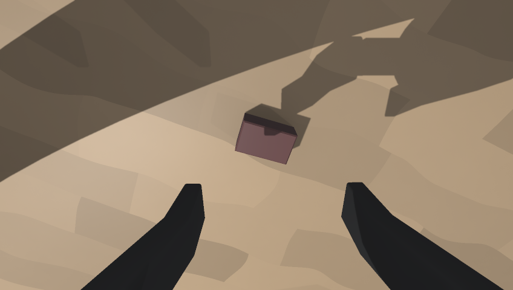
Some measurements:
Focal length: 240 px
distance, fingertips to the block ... 68 millimetres
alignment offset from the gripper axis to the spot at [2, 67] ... left 207 millimetres and up 61 millimetres
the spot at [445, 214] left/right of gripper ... right
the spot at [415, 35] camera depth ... 179 millimetres
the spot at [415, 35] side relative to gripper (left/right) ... right
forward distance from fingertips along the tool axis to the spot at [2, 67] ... 91 millimetres
